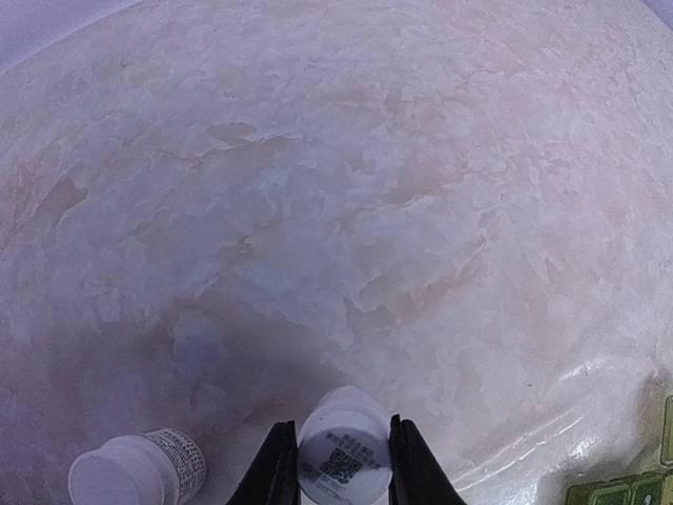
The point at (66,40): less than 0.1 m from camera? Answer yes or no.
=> no
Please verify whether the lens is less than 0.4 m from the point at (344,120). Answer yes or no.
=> yes
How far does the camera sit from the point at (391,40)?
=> 0.232 m
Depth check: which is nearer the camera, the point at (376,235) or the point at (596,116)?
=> the point at (376,235)
